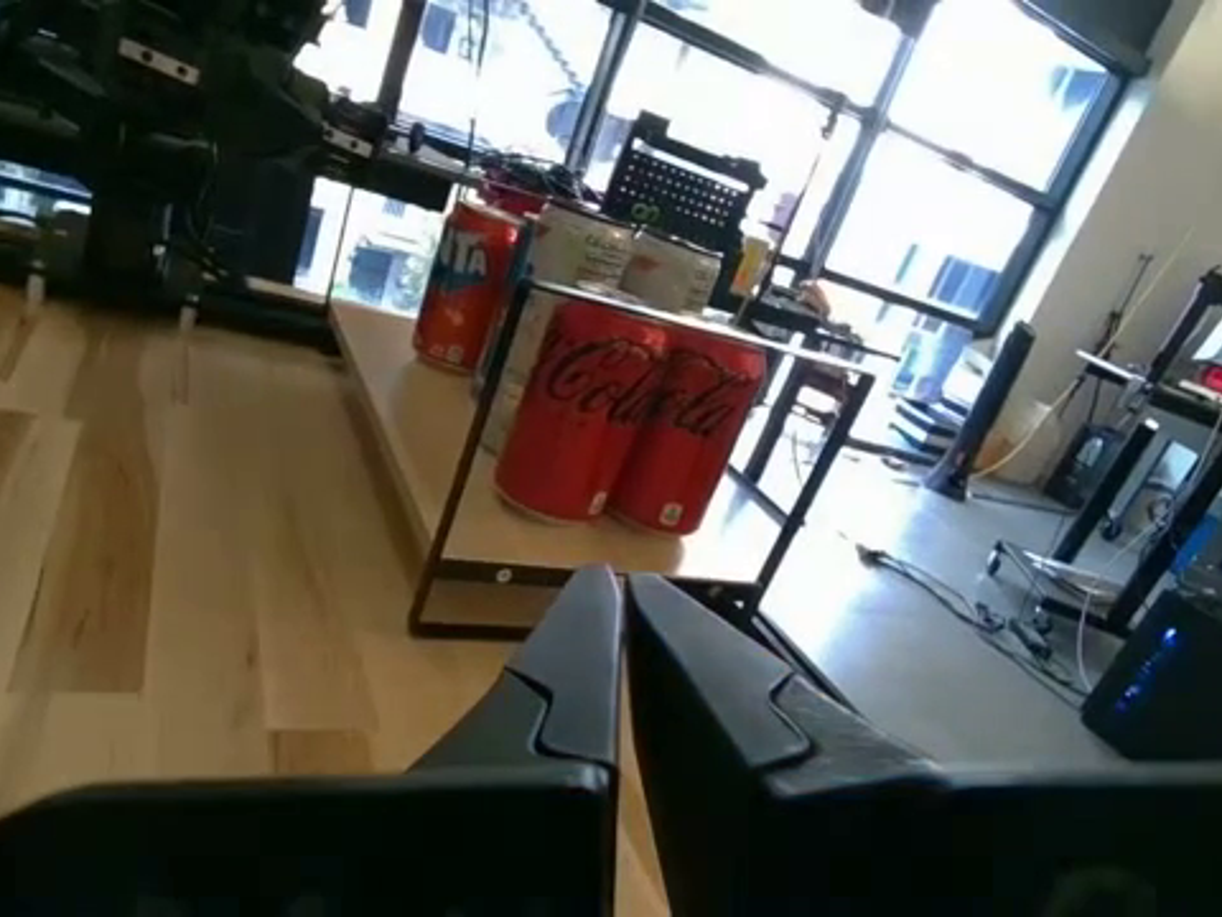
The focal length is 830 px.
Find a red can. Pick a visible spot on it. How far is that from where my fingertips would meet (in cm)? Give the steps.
Where the fingertips would meet: at (638, 602), depth ≈ 10.9 cm
Red can: at (469, 281), depth ≈ 60.9 cm
Ahead = object depth - fingertip depth = 60.9 - 10.9 = 50.0 cm
Right of the fingertips ≈ -7.6 cm
Down from the fingertips ≈ -15.1 cm
Total distance = √(ahead² + right² + down²) = √(50.0² + (-7.6)² + (-15.1)²) = 52.8 cm
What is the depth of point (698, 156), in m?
2.494
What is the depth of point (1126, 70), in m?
4.136
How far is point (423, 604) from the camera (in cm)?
39.6
